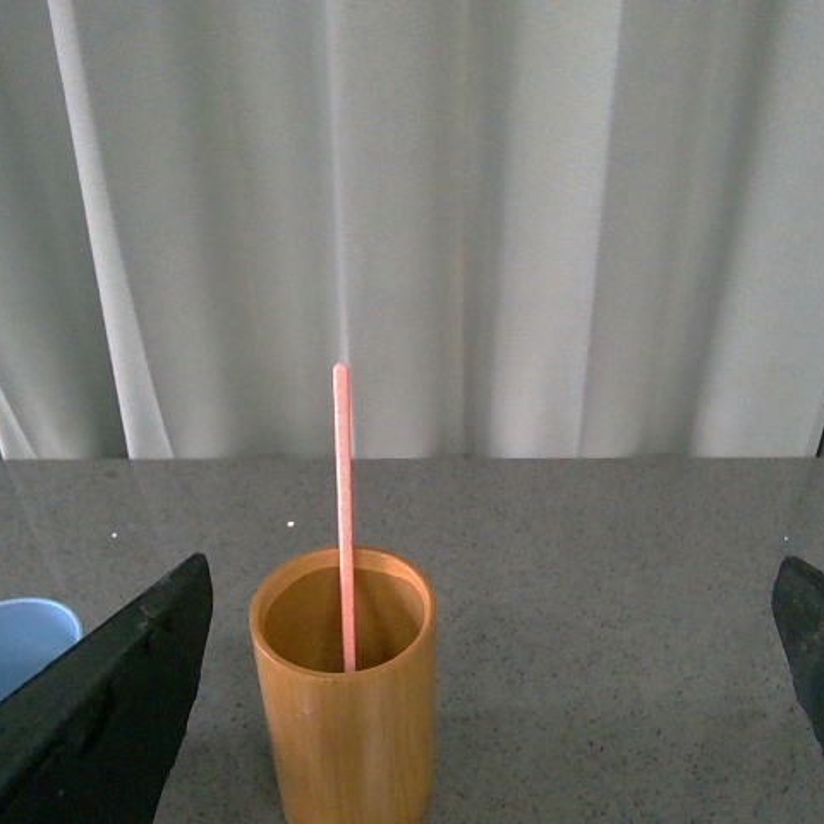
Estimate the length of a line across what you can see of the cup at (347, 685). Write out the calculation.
True size ≈ 7.4 cm
Opposite edges: (261, 685), (433, 685)
Size in the image = 433 - 261 = 172 px
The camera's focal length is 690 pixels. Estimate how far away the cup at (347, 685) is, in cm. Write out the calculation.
Depth = focal length × true size / size in the image = 690 × 7.4 / 172 = 29.7 cm
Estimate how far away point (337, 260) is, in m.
0.543
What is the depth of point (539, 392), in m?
0.607
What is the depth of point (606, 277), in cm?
54.7
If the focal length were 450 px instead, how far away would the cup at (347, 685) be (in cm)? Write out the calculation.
Depth = focal length × true size / size in the image = 450 × 7.4 / 172 = 19.4 cm
